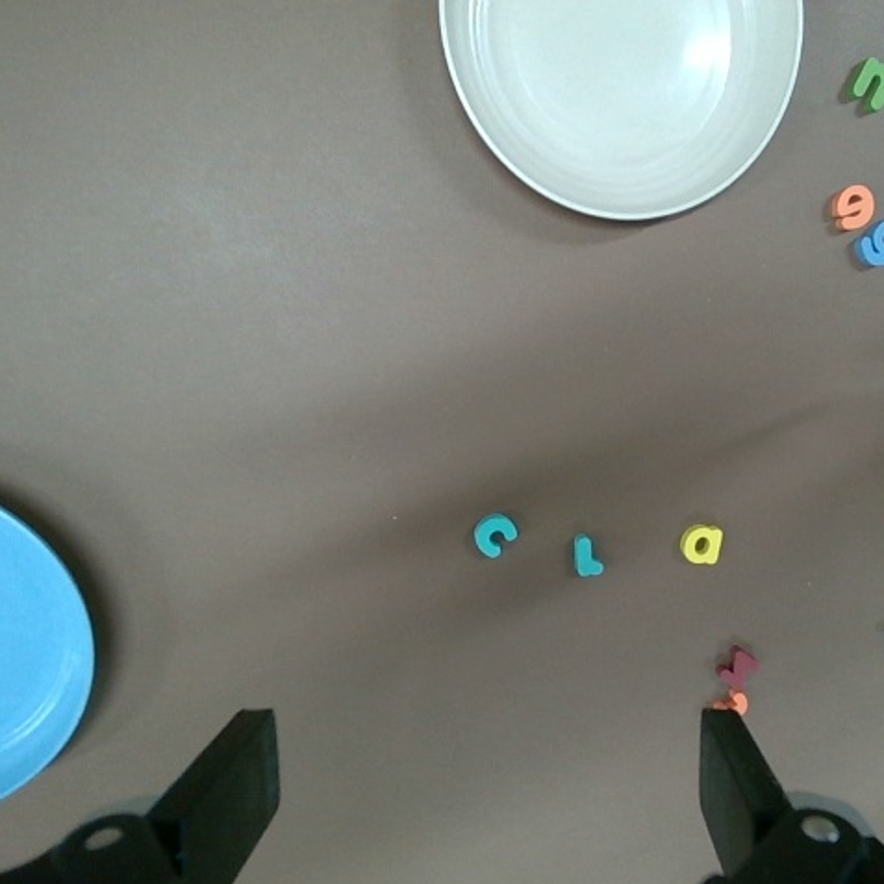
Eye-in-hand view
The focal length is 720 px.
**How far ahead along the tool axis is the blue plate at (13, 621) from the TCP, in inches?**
Along where the gripper points, the separation between its tips and the blue plate at (13, 621) is 8.4 in.

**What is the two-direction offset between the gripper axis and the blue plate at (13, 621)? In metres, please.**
Aligning the claw with the blue plate at (13, 621) in the gripper frame takes 0.270 m to the left and 0.047 m down.

